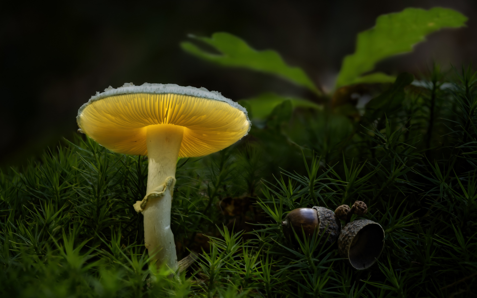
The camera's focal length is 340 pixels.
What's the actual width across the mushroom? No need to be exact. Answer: 67 mm
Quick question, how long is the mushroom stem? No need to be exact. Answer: 53 mm
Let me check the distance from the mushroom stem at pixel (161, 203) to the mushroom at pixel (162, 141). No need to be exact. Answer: 24 mm
